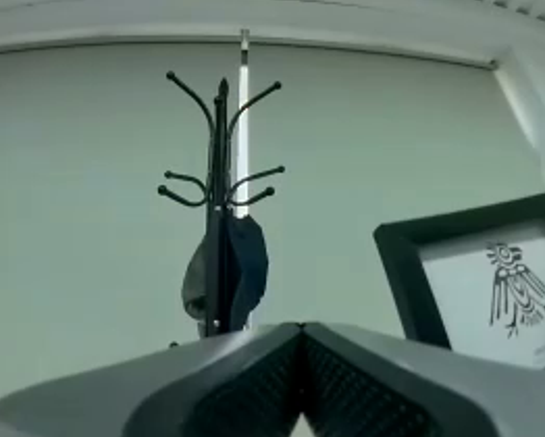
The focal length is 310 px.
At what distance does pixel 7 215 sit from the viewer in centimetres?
113.4

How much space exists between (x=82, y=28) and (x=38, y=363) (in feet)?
5.394

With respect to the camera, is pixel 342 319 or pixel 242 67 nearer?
pixel 342 319

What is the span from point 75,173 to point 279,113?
0.953 m

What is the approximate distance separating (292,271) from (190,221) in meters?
0.432

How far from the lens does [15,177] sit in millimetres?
1188

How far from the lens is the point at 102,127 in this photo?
1307 millimetres

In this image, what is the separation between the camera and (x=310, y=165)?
4.342ft

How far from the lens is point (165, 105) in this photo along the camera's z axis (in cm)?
137.4

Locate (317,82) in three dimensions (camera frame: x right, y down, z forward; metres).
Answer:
(0.228, -0.694, 1.485)

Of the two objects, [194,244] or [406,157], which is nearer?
[194,244]

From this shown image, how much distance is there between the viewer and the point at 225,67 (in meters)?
1.478

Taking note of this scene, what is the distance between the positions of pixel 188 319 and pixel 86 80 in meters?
1.279

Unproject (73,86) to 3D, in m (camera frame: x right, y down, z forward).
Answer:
(-1.034, -0.642, 1.370)

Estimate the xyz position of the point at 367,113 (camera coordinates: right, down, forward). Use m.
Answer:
(0.470, -0.513, 1.444)

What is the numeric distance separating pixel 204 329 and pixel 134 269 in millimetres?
606

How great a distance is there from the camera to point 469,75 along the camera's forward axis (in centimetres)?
162.6

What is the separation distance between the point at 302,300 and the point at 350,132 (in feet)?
2.599

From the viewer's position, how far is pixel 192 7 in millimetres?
1406

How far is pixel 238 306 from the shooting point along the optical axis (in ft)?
1.984

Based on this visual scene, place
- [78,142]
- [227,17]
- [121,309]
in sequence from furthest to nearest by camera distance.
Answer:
[227,17], [78,142], [121,309]

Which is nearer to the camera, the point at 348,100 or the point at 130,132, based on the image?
the point at 130,132

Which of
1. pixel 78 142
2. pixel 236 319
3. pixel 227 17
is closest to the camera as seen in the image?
pixel 236 319
